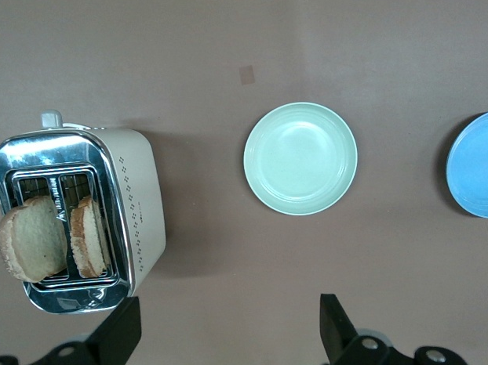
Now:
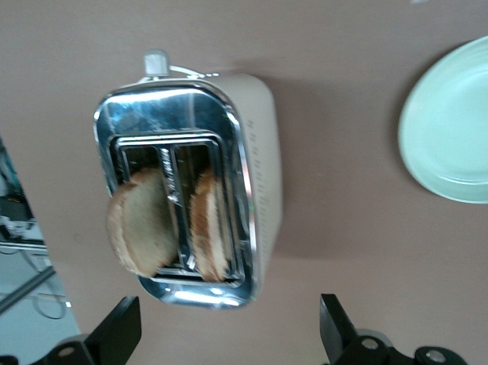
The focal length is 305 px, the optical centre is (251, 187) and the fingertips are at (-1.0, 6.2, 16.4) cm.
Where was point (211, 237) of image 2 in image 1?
[86, 238]
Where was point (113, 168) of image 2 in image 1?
[7, 196]
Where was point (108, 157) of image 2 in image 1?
[4, 187]
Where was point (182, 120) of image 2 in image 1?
[66, 156]
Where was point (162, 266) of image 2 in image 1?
[50, 275]
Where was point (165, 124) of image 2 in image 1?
[52, 160]
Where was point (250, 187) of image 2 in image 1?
[121, 203]
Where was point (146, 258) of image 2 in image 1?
[34, 266]
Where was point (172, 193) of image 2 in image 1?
[59, 212]
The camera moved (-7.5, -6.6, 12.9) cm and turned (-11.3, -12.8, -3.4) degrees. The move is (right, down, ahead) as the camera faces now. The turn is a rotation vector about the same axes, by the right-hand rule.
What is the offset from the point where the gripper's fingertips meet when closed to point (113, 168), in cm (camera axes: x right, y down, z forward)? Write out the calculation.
Same point in image 1: (7, 196)
Lens distortion: small
Corrected for the turn = (7, 196) rotated by (11.3, 12.8, 3.4) degrees = (102, 127)
Disparity in y = 127 - 168 = -41 px
Pixels from centre = 127 - 187 = -60 px
Depth = (focal length × move down - pixels from centre × move ahead) / disparity = (305 × (-6.6) - (-60) × 12.9) / (-41) = (-2013 - (-774)) / (-41) = -1239 / (-41) = 30.2 cm
Right of the camera = (x - centre x) × depth / focal length = (113 - 251) × 30.2 / 305 = -13.7 cm
Down from the camera = (y - centre y) × depth / focal length = (168 - 187) × 30.2 / 305 = -1.9 cm
From the fingertips = (right, down, depth) - fingertips = (-13.7, -1.9, 30.2) - (-1.0, 6.2, 16.4) = (-12.7, -8.1, 13.8) cm
Between the fingers? no
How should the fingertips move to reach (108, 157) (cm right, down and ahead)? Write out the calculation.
Same point in image 1: (4, 187)
Lens distortion: small
Corrected for the turn = (4, 187) rotated by (11.3, 12.8, 3.4) degrees = (99, 119)
Disparity in y = 119 - 157 = -38 px
Pixels from centre = 119 - 187 = -68 px
Depth = (focal length × move down - pixels from centre × move ahead) / disparity = (305 × (-6.6) - (-68) × 12.9) / (-38) = (-2013 - (-877.2)) / (-38) = -1135.8 / (-38) = 29.9 cm
Right of the camera = (x - centre x) × depth / focal length = (108 - 251) × 29.9 / 305 = -14.0 cm
Down from the camera = (y - centre y) × depth / focal length = (157 - 187) × 29.9 / 305 = -2.9 cm
From the fingertips = (right, down, depth) - fingertips = (-14.0, -2.9, 29.9) - (-1.0, 6.2, 16.4) = (-13.0, -9.1, 13.5) cm
Between the fingers? no
